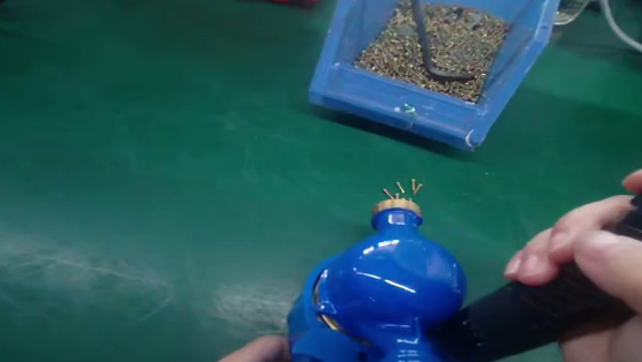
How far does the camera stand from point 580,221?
0.111 metres

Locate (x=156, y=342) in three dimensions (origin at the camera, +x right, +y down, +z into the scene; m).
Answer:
(-0.106, 0.140, 0.236)

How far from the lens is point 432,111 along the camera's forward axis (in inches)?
12.37

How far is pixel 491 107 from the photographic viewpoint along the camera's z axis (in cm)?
30.0

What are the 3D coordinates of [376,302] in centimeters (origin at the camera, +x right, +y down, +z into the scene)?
(2.7, 7.9, 16.8)

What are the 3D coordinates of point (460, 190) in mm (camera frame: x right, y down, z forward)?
(129, 12, 324)

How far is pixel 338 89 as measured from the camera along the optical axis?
32.9 centimetres

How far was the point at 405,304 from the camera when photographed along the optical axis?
16.4cm

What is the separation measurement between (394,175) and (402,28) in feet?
0.755

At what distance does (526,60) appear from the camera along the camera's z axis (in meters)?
0.281

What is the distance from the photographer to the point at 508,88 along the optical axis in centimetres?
29.4

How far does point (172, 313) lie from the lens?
0.813 feet

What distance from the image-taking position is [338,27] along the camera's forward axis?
1.021 ft
